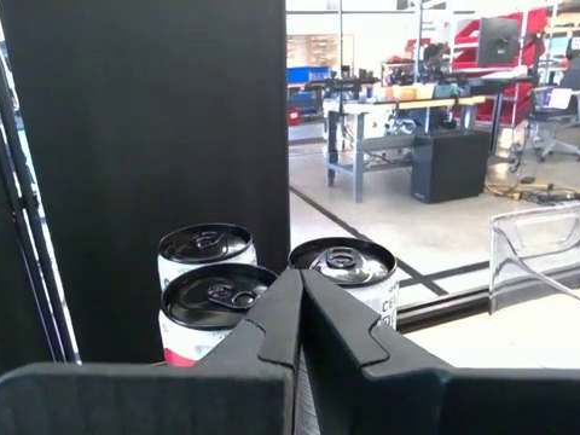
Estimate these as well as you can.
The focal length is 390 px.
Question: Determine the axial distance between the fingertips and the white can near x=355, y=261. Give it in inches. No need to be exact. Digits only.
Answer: 3

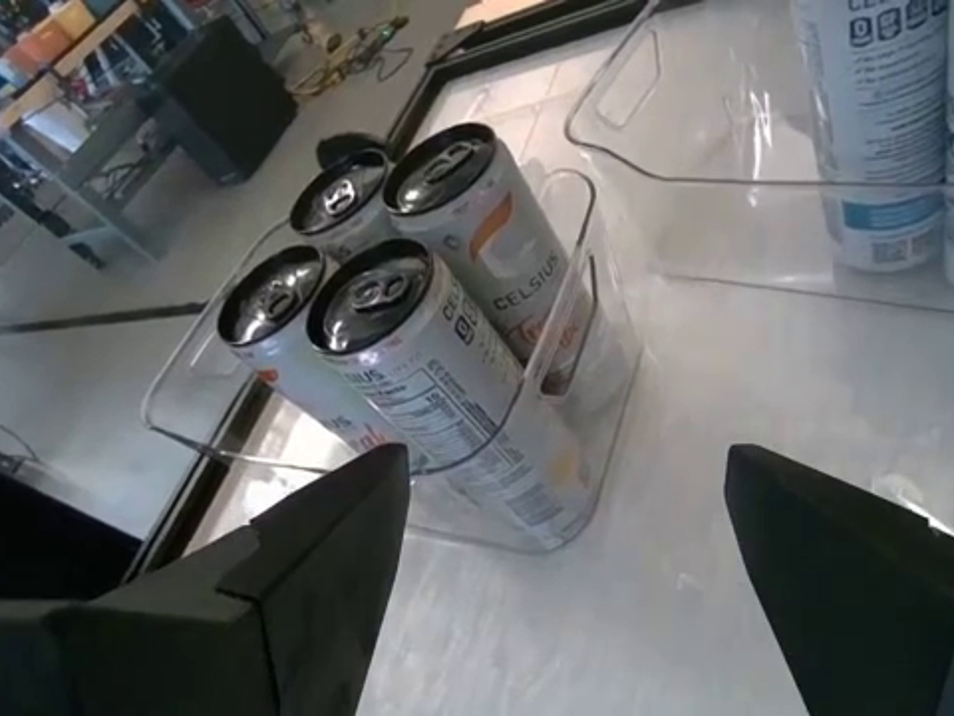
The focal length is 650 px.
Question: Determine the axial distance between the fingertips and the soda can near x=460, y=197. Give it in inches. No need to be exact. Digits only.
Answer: 6

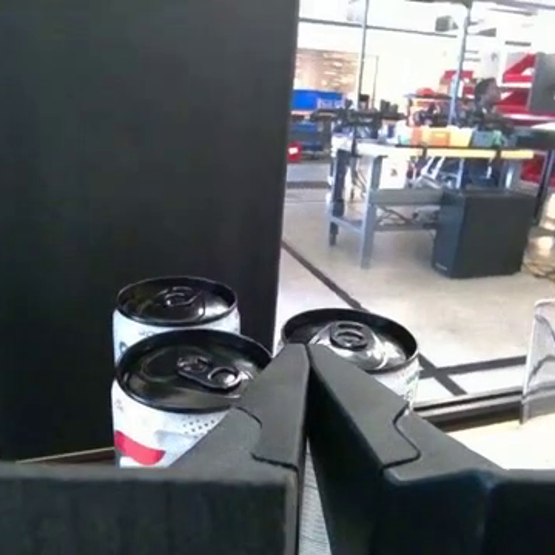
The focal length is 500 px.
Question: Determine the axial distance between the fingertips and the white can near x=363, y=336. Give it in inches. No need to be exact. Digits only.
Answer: 3

